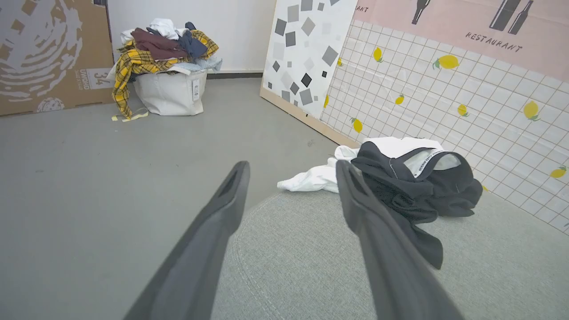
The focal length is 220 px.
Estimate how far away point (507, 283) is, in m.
0.25
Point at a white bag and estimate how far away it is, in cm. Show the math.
Pixel: (165, 90)
Opposite edges: (139, 96), (203, 92)
Apparent span = √((203 − 139)² + (96 − 92)²) = 64 px
True span ≈ 32.9 cm
Distance = focal length × true span / apparent span = 220 × 32.9 / 64 = 113.1 cm
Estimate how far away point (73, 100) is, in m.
1.06
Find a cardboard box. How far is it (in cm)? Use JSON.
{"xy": [56, 49], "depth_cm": 90.3}
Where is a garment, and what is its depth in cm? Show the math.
Pixel: (165, 49)
Opposite edges: (154, 59), (162, 36)
Apparent span = √((162 − 154)² + (59 − 36)²) = 24 px
True span ≈ 10.4 cm
Distance = focal length × true span / apparent span = 220 × 10.4 / 24 = 95.3 cm
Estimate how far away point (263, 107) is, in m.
1.53
